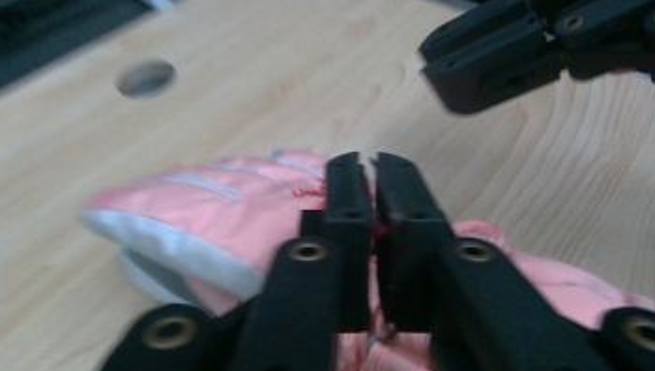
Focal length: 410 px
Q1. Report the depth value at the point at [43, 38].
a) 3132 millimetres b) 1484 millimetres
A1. b) 1484 millimetres

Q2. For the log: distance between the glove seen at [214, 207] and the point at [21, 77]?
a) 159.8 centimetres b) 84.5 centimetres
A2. a) 159.8 centimetres

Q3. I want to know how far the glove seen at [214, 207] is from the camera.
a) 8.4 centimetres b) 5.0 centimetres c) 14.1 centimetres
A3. c) 14.1 centimetres

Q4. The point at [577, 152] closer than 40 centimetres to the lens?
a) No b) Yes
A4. b) Yes

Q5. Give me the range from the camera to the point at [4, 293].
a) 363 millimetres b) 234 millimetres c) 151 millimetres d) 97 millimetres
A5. b) 234 millimetres

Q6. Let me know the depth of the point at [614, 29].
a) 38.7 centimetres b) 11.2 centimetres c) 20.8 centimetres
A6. b) 11.2 centimetres

